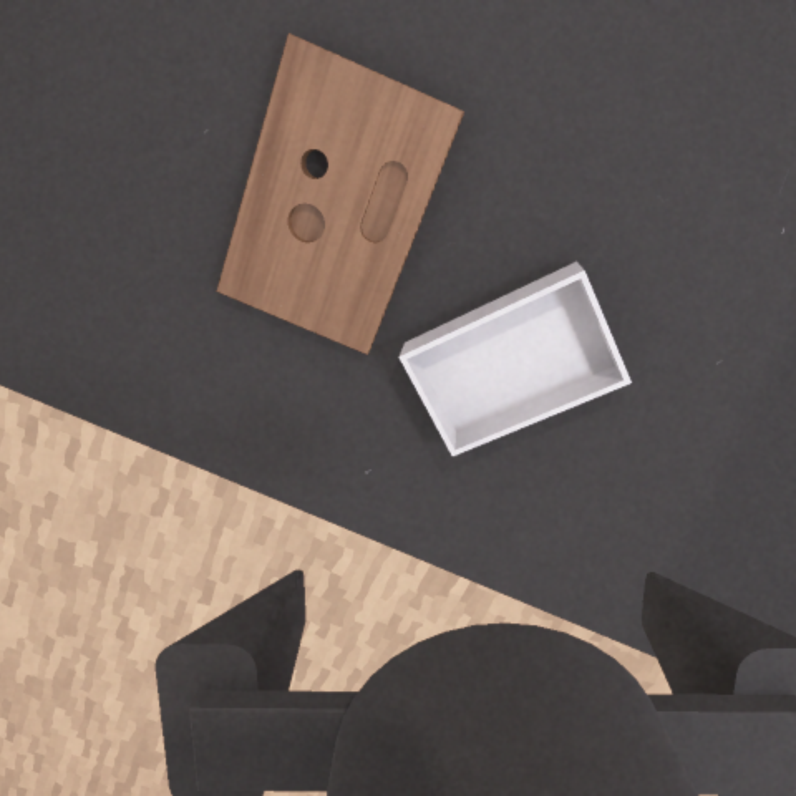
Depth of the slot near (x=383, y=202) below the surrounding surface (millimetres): 4 millimetres
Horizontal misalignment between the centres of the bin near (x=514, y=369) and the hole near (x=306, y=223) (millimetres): 129 millimetres
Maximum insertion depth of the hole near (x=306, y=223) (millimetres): 6 millimetres
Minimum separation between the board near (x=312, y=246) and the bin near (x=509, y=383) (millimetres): 16 millimetres
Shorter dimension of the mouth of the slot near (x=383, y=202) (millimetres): 15 millimetres
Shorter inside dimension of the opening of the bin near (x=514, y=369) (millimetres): 58 millimetres
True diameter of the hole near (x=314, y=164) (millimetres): 14 millimetres
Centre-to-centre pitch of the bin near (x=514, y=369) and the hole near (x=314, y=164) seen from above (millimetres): 142 millimetres
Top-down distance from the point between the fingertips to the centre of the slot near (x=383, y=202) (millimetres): 111 millimetres
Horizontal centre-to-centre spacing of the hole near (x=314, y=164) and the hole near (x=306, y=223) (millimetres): 29 millimetres
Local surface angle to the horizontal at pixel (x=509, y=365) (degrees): 0 degrees
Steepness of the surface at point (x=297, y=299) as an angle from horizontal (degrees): 0 degrees
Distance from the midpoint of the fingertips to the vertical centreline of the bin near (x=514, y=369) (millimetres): 25 millimetres
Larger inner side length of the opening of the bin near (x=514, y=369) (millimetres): 96 millimetres
